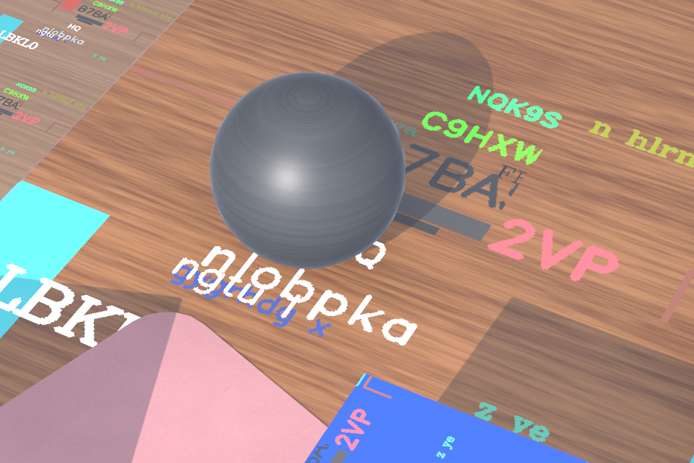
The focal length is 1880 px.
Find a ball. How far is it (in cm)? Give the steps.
Position in the image: (307, 170)
Edges: (307, 71), (307, 268)
Size in the image = 268 - 71 = 197 px
True size ≈ 5.6 cm
Depth = focal length · true size / size in the image = 1880 · 5.6 / 197 = 53.4 cm
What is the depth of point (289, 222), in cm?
52.0
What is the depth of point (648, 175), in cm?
58.6
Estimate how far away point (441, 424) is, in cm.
44.2
